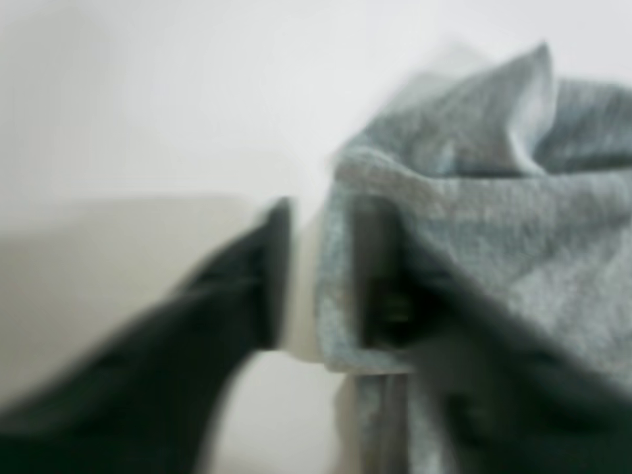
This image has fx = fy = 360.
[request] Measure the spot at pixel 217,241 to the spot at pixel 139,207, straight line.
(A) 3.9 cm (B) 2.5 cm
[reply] (A)
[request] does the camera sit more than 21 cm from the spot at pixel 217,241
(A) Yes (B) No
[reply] (B)
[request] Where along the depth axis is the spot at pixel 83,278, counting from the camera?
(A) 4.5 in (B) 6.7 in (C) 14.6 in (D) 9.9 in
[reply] (B)
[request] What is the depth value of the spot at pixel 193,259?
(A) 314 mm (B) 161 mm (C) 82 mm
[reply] (B)
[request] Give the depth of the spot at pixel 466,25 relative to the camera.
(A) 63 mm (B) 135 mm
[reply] (B)
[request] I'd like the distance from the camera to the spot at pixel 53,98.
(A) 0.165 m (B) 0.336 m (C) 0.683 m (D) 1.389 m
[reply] (A)
